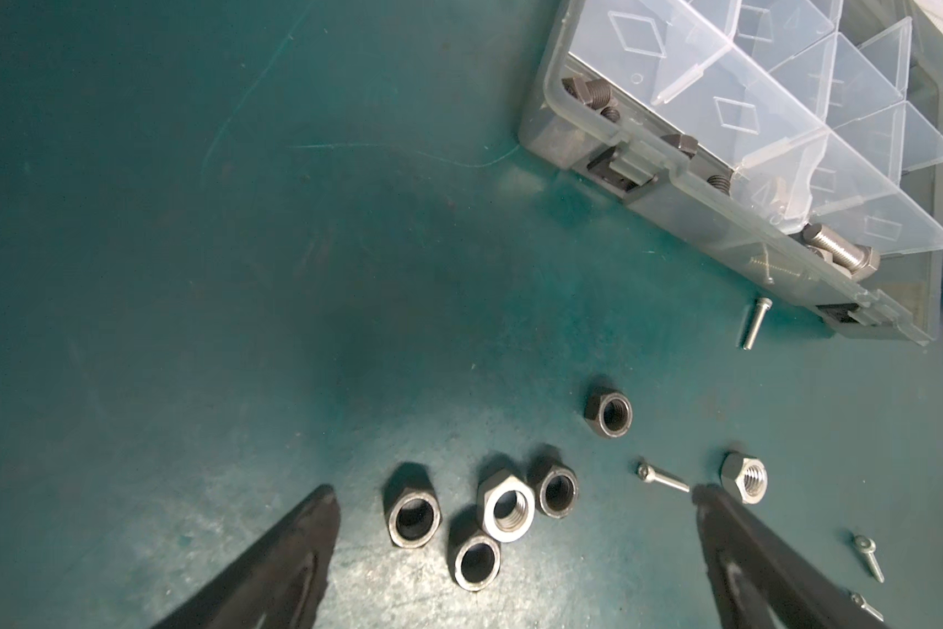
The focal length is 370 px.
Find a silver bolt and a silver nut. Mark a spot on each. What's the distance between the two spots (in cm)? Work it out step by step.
Silver bolt: pixel (648, 473), depth: about 20.0 cm
Silver nut: pixel (505, 526), depth: about 16.2 cm
Difference in the image plane: about 7.6 cm
Depth difference = 20.0 - 16.2 = 3.8 cm
Distance = sqrt(difference in the image plane^2 + depth difference^2) = sqrt(7.6^2 + 3.8^2) = 8.5 cm
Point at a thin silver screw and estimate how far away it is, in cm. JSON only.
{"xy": [865, 544], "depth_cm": 26.4}
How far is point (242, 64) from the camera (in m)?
0.148
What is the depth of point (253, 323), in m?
0.142
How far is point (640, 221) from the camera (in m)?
0.218
